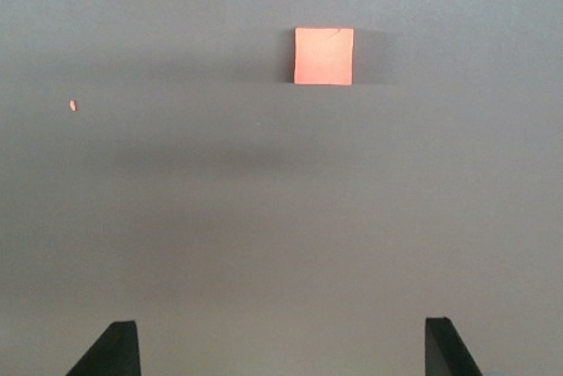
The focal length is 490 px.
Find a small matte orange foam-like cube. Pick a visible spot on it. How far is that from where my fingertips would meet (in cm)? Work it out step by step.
Where the fingertips would meet: at (282, 326), depth: about 16.4 cm
Small matte orange foam-like cube: at (324, 49), depth: about 52.1 cm
Ahead = object depth - fingertip depth = 52.1 - 16.4 = 35.7 cm
Right of the fingertips: about 2.1 cm
Down from the fingertips: about -16.6 cm
Straight-line distance = sqrt(ahead^2 + right^2 + down^2) = sqrt(35.7^2 + 2.1^2 + (-16.6)^2) = 39.4 cm
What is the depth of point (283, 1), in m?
0.563
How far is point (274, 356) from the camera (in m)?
0.704
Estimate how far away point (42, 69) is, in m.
0.601
